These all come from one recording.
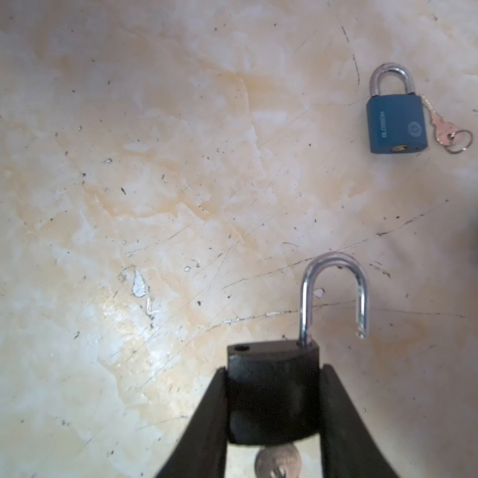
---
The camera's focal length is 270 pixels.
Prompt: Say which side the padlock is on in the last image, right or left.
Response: right

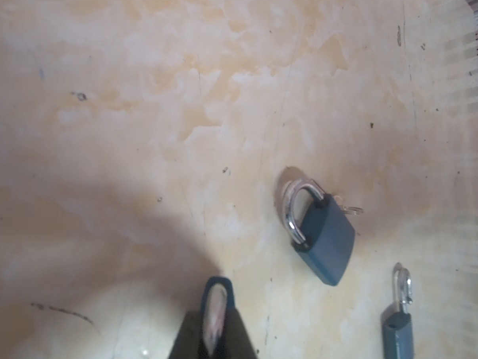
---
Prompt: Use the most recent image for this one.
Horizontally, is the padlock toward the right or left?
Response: right

